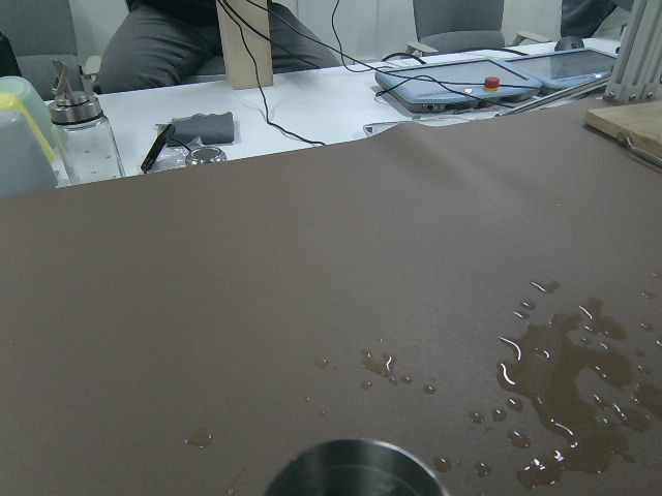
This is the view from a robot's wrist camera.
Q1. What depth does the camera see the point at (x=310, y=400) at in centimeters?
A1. 26.9cm

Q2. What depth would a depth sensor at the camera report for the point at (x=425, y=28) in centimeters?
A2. 203.2cm

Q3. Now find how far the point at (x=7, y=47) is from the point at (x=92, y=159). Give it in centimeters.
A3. 36.5cm

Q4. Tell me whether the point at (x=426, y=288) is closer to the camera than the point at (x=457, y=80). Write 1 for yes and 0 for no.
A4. 1

